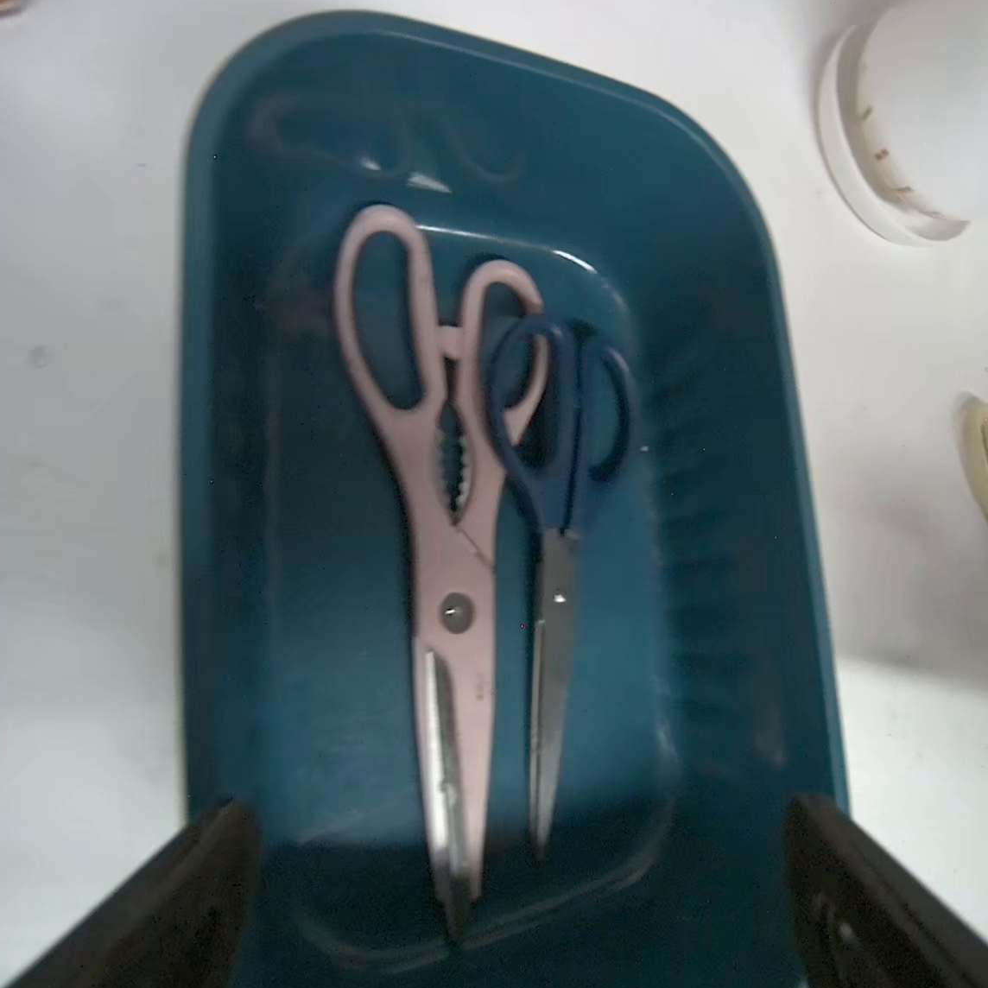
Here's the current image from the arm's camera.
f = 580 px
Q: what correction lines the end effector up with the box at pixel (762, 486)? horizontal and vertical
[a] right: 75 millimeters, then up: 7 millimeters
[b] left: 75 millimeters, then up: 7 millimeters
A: [a]
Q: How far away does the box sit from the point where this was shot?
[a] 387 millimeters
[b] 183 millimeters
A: [b]
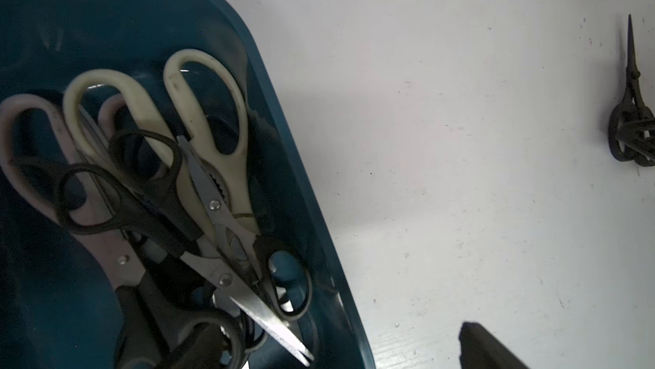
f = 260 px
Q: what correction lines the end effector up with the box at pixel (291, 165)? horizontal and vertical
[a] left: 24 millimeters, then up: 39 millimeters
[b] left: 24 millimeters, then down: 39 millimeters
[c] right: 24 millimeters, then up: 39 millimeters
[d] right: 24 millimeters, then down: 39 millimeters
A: [a]
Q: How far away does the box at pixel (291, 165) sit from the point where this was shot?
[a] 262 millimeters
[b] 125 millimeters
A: [b]
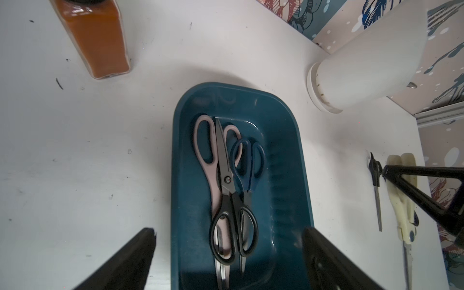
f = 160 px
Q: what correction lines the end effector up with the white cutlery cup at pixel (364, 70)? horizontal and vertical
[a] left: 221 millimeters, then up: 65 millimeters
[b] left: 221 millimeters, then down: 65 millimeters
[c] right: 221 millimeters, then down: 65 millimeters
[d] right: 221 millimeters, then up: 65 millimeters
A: [d]
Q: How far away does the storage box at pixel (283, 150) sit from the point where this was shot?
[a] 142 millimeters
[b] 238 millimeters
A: [b]
